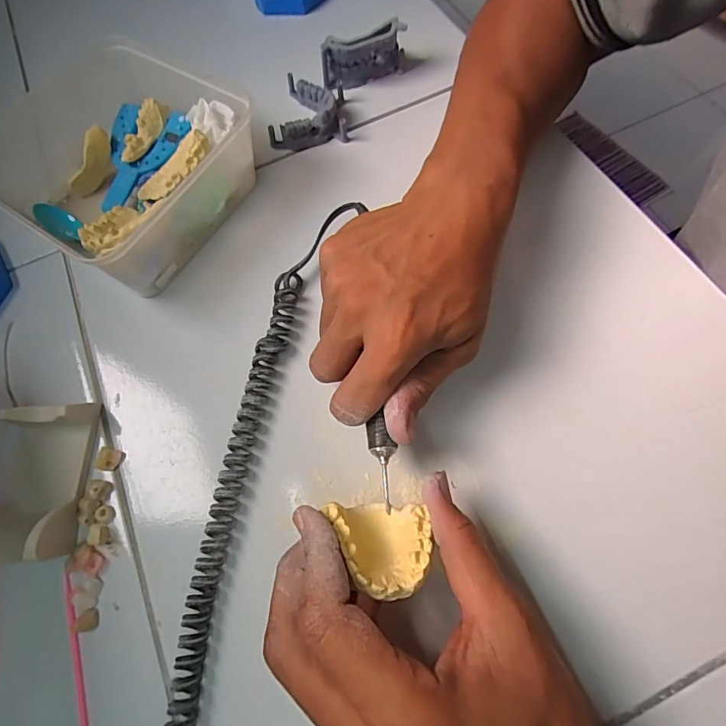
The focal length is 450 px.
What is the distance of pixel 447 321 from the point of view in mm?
234

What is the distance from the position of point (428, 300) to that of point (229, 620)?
203mm

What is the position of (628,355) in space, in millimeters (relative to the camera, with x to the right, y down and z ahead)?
(169, -8, 308)

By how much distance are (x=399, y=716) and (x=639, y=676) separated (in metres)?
0.15

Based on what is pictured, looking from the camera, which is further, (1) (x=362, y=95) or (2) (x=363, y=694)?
(1) (x=362, y=95)

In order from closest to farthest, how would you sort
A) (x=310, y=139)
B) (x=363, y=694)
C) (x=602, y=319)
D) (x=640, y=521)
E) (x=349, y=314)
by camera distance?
(x=363, y=694)
(x=349, y=314)
(x=640, y=521)
(x=602, y=319)
(x=310, y=139)

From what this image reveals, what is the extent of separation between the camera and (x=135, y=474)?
27.8 cm

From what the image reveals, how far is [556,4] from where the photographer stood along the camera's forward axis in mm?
292

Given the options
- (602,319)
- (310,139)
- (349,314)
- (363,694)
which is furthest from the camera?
(310,139)

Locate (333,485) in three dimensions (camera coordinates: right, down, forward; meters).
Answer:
(-0.019, 0.071, 0.277)

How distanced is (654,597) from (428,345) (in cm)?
17.6

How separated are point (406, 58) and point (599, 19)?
15.6cm

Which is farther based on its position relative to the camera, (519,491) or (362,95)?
(362,95)

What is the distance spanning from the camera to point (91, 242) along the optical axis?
11.02 inches

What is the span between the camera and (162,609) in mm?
255

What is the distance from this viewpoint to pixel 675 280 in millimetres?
319

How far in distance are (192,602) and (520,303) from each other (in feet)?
0.88

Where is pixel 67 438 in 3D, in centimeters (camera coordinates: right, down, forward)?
(-18.9, 4.7, 27.6)

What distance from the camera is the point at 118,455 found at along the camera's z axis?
279mm

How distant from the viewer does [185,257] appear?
1.032ft

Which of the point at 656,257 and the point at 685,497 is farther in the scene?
the point at 656,257

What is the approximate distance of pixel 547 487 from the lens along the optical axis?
281 mm

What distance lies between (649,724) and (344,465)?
183mm
